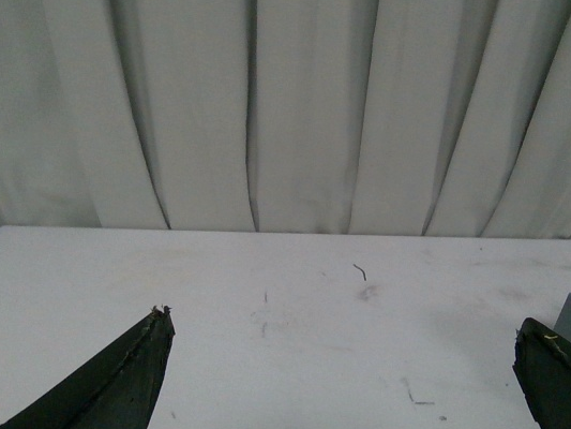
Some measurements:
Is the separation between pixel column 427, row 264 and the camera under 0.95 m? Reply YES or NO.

YES

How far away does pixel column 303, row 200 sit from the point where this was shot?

Roughly 0.58 m.

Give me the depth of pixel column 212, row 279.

Close to 0.53 m.

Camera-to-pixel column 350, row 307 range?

Looks like 0.49 m.

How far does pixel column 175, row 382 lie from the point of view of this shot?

Pixel column 175, row 382 sits about 0.39 m away.

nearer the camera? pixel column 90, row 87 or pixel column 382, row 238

Going with pixel column 90, row 87.

